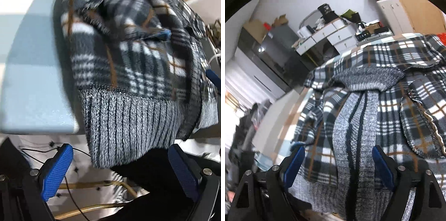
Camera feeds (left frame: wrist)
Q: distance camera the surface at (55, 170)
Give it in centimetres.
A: ~7.7cm
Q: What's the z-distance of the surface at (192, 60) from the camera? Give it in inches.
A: ~5.9in
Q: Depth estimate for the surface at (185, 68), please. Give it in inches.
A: ~6.4in
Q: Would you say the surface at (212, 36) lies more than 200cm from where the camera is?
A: Nope
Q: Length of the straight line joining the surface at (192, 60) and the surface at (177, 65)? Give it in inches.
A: ~0.9in
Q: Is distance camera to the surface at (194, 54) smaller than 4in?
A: Nope
